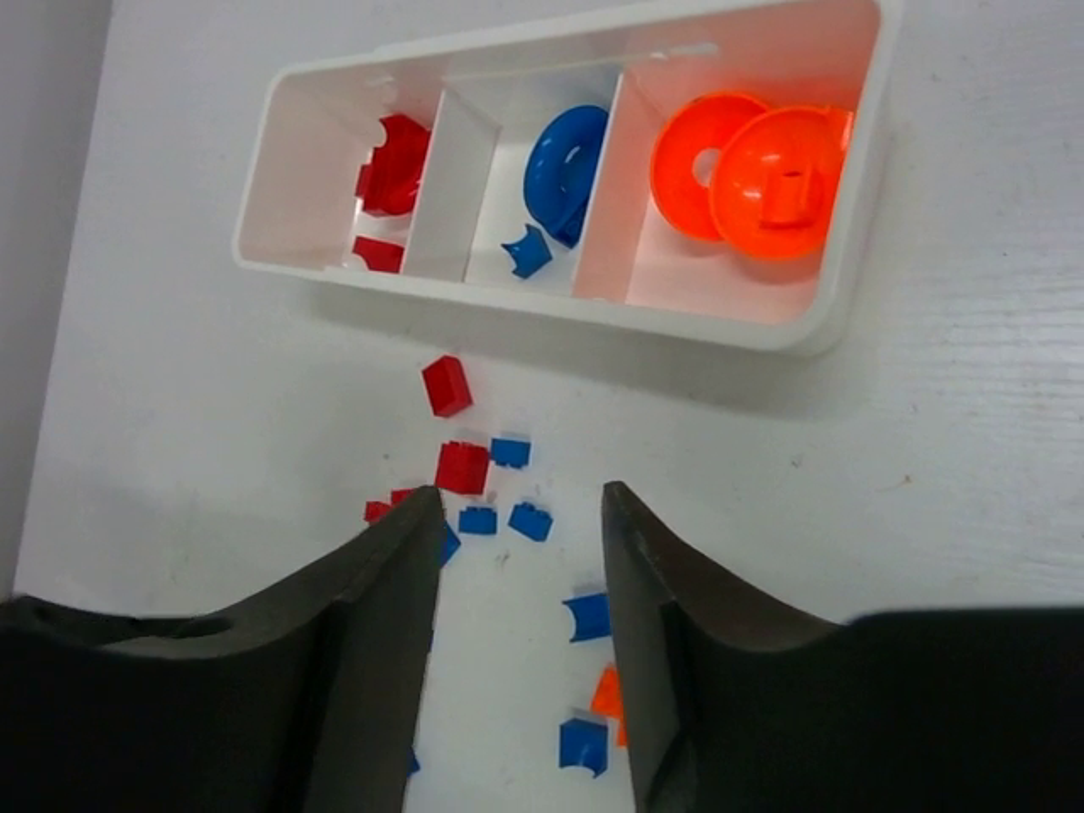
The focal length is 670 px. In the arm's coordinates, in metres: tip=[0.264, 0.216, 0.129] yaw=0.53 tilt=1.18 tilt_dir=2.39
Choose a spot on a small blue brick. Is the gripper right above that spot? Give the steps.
Small blue brick: pixel (529, 520)
Going straight down, the gripper lands at: (709, 516)
Error right in the image ≈ -0.073 m
Error up in the image ≈ 0.001 m
Image right, in the arm's axes = (cos(yaw), sin(yaw)) = (cos(0.53), sin(0.53)) = (0.863, 0.506)
Image up, in the arm's axes = (-sin(yaw), cos(yaw)) = (-0.506, 0.863)
Move = error right · image right + error up · image up = -0.073 · (0.863, 0.506) + 0.001 · (-0.506, 0.863) = (-0.064, -0.036) m
Goal = tip + move = (0.264, 0.216) + (-0.064, -0.036) = (0.200, 0.180) m
Length of the move = √((-0.064)² + (-0.036)²) = 0.073 m
Lined up (within 0.02 m)? 0.073 ≥ 0.02, so no
